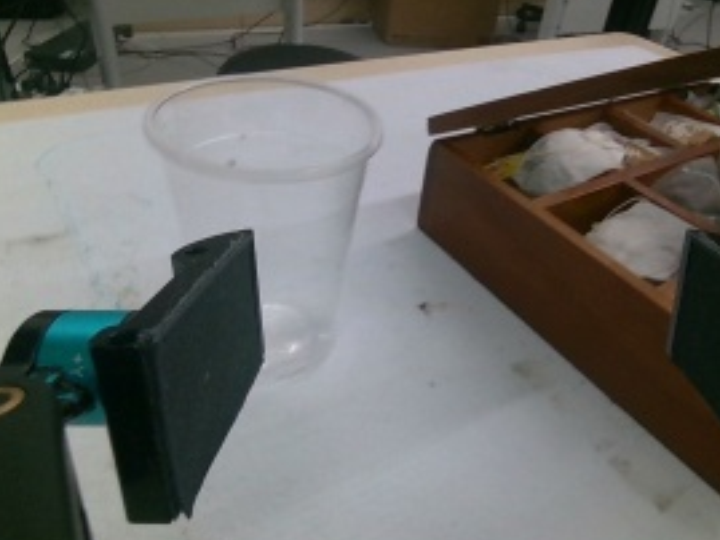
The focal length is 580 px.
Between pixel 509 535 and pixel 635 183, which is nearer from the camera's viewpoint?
pixel 509 535

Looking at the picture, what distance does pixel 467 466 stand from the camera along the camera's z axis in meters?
0.200

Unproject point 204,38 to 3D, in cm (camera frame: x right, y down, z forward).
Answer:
(-64.8, -97.8, 249.8)

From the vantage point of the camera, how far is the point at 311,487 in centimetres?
19.1

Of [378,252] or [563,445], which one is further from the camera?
[378,252]

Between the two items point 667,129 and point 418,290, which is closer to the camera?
point 418,290

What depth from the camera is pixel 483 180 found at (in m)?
0.253

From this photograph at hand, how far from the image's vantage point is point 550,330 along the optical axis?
0.799 feet

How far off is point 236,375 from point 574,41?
2.279 feet

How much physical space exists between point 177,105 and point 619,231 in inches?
6.72

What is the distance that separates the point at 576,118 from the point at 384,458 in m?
0.225

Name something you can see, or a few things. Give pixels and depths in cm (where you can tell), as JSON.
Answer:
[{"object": "box wall", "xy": [576, 300], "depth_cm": 22.5}, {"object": "clear plastic cup", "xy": [266, 215]}]

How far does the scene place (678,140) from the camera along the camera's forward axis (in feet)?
0.995

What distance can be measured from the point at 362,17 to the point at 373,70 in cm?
256.2

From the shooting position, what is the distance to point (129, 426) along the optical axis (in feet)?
0.235

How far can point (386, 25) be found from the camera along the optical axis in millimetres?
2672

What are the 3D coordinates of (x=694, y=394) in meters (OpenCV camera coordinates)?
(0.115, 0.043, 0.190)

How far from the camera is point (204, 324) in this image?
8.1 centimetres
